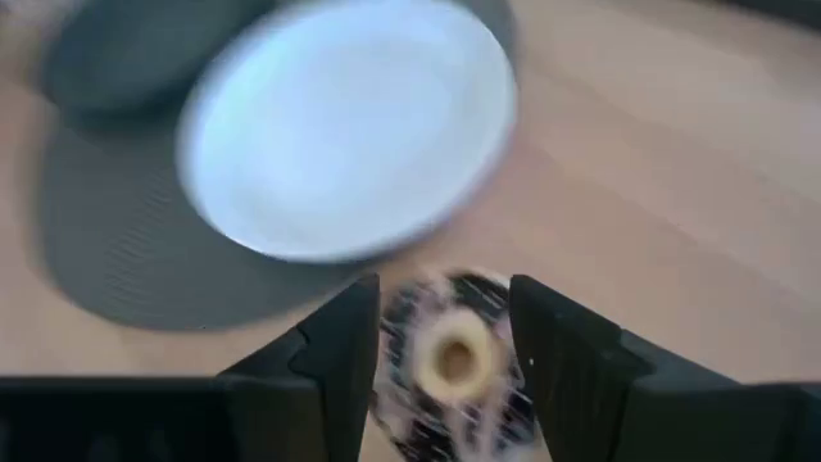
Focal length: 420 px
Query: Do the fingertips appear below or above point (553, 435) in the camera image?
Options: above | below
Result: above
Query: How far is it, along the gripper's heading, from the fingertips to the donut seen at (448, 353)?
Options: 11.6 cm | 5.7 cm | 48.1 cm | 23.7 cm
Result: 5.7 cm
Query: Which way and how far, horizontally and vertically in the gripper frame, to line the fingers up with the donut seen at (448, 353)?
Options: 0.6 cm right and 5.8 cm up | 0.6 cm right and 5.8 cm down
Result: 0.6 cm right and 5.8 cm down
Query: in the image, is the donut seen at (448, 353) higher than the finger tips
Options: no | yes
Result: no
